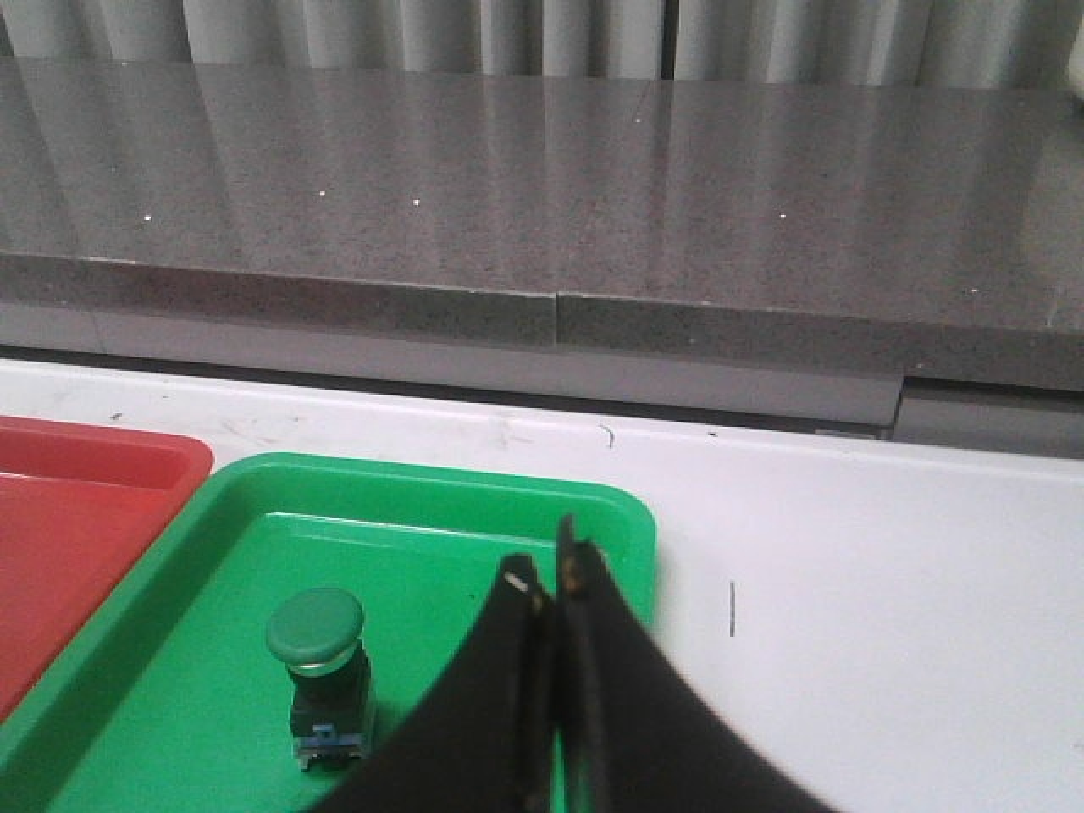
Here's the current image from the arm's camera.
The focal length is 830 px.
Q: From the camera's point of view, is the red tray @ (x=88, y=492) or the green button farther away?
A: The red tray
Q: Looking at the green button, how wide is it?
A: 3.7 cm
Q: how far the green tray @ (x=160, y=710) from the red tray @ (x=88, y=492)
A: 19.2 cm
